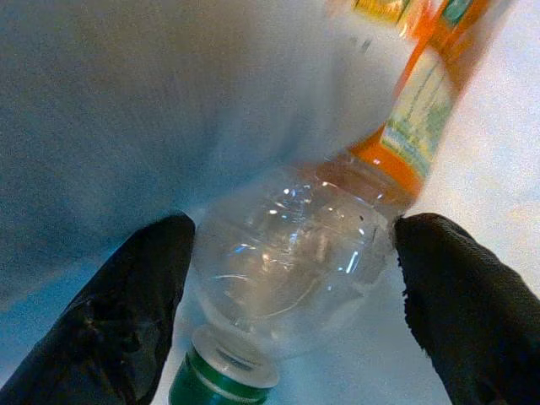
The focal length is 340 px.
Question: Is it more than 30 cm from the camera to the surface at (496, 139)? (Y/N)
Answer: N

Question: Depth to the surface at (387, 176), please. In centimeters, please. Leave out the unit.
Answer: 9.8

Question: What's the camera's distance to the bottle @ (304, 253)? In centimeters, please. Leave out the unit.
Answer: 9.8

